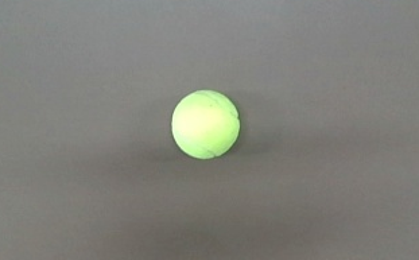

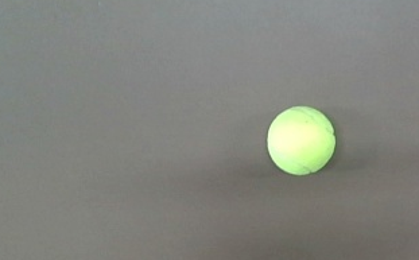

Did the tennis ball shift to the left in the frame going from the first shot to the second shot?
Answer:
no
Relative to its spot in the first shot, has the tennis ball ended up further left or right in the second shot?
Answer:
right
